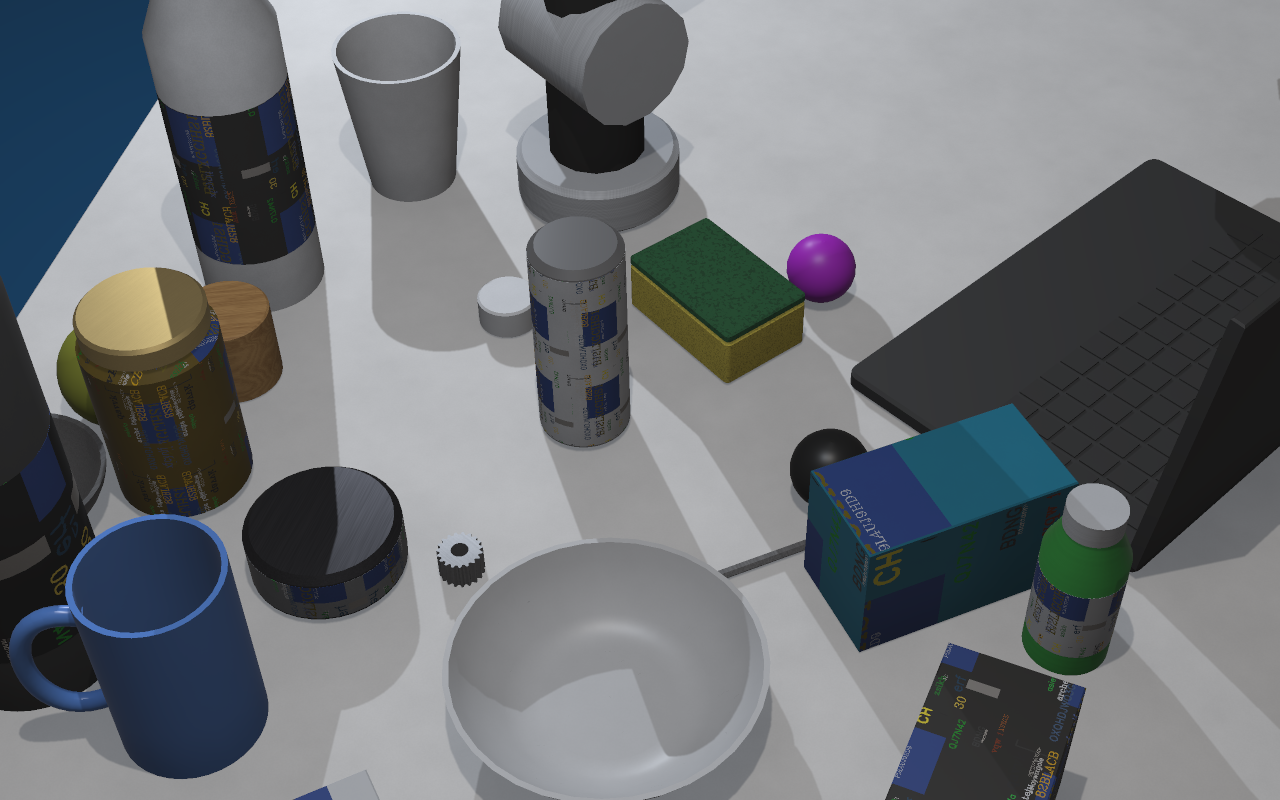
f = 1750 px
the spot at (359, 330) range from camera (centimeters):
109
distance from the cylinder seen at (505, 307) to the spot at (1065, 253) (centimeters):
36
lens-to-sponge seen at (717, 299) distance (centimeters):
104
